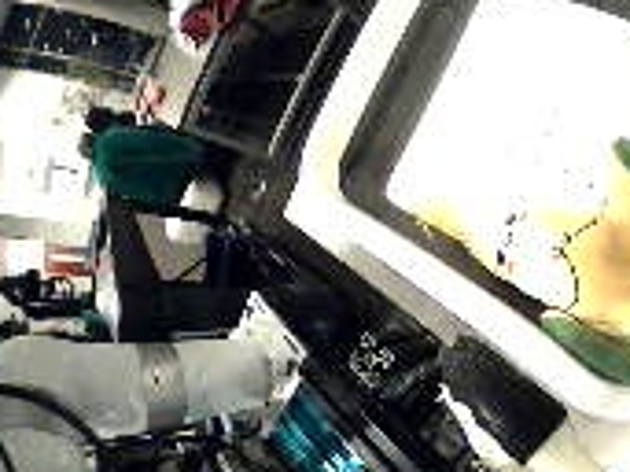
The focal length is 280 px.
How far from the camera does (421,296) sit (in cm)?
28.2

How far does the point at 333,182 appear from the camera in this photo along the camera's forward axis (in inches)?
10.25

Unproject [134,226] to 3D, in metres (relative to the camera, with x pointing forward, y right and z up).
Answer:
(0.770, -0.553, 0.043)

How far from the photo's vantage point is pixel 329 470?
9.64 inches

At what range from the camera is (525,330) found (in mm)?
119

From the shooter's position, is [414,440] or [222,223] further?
[222,223]

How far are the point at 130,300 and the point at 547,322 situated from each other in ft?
1.831

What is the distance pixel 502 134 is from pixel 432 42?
125 mm

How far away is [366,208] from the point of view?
0.254 m

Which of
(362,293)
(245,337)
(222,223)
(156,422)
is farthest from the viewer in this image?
(222,223)

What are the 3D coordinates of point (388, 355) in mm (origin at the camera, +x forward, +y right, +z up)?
(285, 83, -133)

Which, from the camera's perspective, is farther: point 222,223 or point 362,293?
point 222,223

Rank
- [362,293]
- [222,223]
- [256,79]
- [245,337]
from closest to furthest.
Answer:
[245,337]
[362,293]
[222,223]
[256,79]

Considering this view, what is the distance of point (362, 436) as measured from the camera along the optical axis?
0.235 metres

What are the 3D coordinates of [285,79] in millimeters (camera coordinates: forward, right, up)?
(1489, -168, 895)

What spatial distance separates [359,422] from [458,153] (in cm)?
28.8

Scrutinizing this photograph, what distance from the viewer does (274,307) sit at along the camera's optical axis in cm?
35.8

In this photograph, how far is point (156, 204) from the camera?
108.7 cm

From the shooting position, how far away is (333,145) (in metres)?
0.256

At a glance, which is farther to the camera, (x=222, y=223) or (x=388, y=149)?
(x=222, y=223)

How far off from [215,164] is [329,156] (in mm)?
2125

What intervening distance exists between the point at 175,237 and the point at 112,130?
2.708ft

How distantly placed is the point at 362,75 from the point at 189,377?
0.341 m
